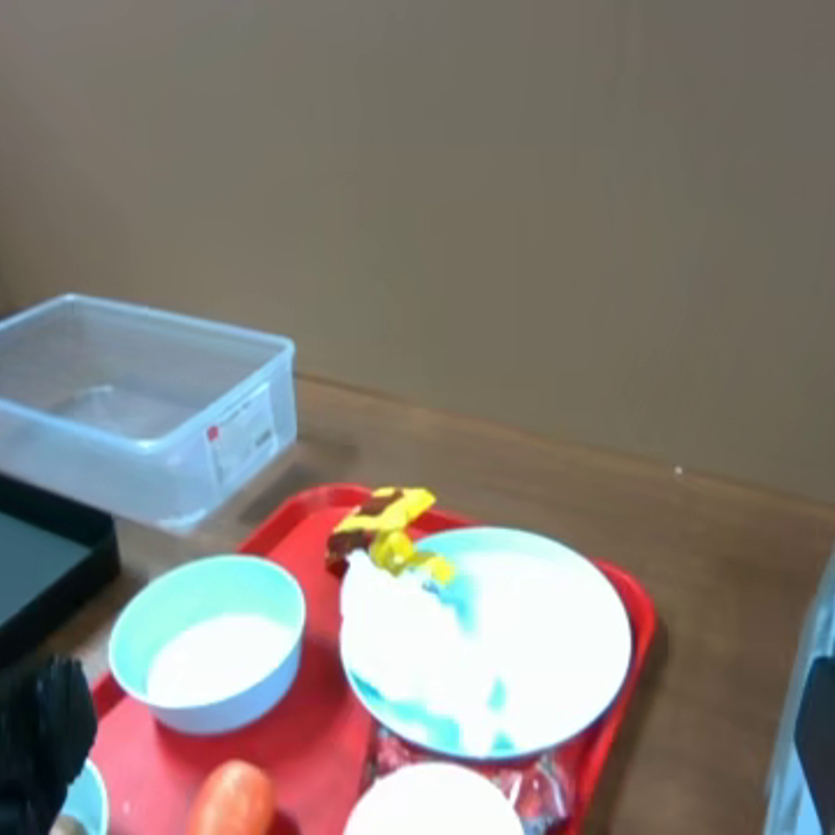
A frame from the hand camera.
Identify whether the carrot is left or right of the gripper in the image.
Answer:
left
How much should the hand move up or down, in its own frame, to line up with the carrot?
Answer:
0.26 m down
What's the camera's distance to the carrot?
Answer:
0.38 m
